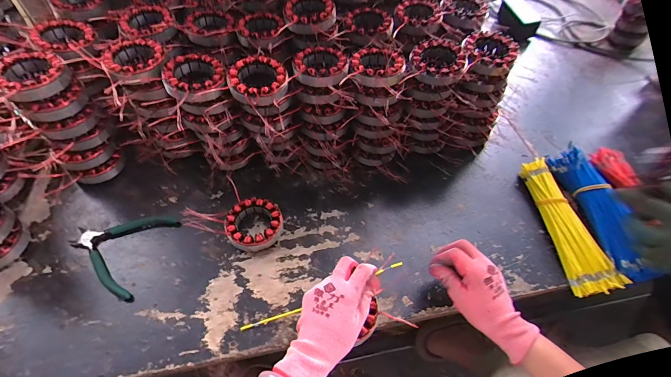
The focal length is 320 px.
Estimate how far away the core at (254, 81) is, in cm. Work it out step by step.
Edges: (226, 79), (288, 79)
Real size ≈ 9.4 cm
Apparent size = 288 - 226 = 62 px
Depth = focal length · real size / apparent size = 320 · 9.4 / 62 = 48.5 cm
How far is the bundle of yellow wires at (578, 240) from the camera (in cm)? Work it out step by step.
Edges: (520, 168), (609, 293)
Real size ≈ 25.6 cm
Apparent size = √((609 - 520)² + (293 - 168)²) = 153 px
Depth = focal length · real size / apparent size = 320 · 25.6 / 153 = 53.5 cm
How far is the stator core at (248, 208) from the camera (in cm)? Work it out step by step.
Edges: (223, 224), (283, 224)
Real size ≈ 9.6 cm
Apparent size = 283 - 223 = 60 px
Depth = focal length · real size / apparent size = 320 · 9.6 / 60 = 51.2 cm
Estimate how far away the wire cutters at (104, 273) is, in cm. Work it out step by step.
Edges: (174, 218), (121, 301)
Real size ≈ 15.0 cm
Apparent size = √((174 - 121)² + (301 - 218)²) = 98 px
Depth = focal length · real size / apparent size = 320 · 15.0 / 98 = 49.0 cm
